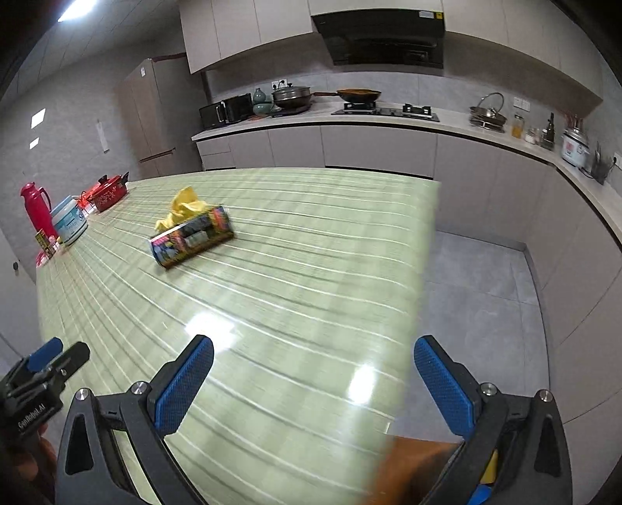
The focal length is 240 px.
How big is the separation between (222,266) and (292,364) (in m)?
0.172

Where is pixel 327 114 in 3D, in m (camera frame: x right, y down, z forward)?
(0.100, -1.076, 1.424)

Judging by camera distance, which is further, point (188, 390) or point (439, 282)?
point (439, 282)

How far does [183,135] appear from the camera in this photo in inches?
72.54

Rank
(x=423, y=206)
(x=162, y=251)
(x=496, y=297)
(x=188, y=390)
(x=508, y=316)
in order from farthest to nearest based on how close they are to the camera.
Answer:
(x=496, y=297), (x=508, y=316), (x=423, y=206), (x=162, y=251), (x=188, y=390)

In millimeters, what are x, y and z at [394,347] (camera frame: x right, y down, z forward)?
(72, 71, 196)

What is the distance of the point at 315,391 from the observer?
0.176 m

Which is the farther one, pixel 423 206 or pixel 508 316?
pixel 508 316

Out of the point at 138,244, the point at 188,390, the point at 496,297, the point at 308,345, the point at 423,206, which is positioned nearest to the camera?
the point at 188,390

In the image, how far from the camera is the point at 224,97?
77.51 inches

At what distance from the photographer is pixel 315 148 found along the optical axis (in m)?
1.548

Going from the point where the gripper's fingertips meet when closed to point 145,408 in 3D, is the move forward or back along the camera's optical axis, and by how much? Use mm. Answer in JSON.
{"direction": "back", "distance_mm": 75}

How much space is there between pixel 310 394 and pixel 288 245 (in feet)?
0.642

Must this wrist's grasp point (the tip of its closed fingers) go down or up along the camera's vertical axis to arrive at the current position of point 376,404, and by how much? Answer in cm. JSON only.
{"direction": "down", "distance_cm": 7.1}

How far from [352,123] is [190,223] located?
141.8 cm

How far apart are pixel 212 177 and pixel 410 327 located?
605 millimetres

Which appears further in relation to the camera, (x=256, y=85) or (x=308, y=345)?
(x=256, y=85)

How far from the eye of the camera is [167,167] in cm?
194.7

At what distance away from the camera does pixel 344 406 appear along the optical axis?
16.4cm

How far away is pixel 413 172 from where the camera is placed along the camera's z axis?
138.8 centimetres

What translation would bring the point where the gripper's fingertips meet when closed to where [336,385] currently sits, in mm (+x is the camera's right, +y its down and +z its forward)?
(18, 60, 48)

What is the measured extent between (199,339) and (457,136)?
158.9 centimetres

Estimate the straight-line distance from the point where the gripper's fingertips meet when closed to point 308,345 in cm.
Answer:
8.7

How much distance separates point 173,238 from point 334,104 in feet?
6.424

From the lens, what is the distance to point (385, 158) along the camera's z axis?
140.5 centimetres

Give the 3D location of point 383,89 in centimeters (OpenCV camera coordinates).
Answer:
(56.4, -142.5, 145.4)

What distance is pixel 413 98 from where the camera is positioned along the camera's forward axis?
1.407 metres
